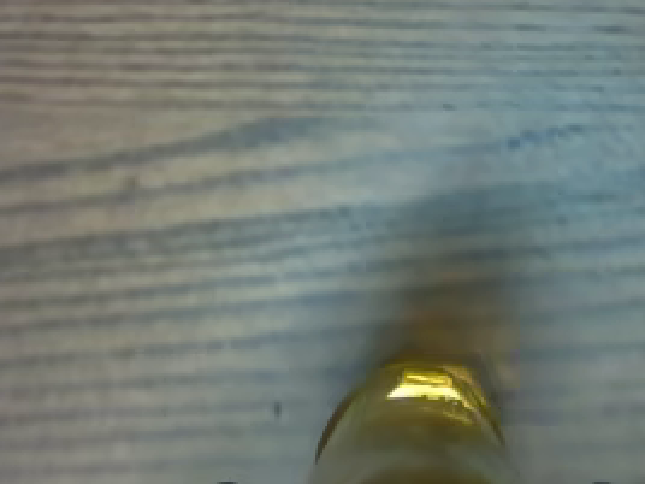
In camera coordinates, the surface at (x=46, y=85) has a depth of 0.222 m.
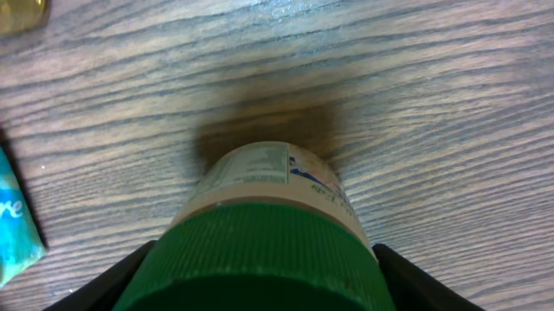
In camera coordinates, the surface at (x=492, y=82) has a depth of 0.114 m.
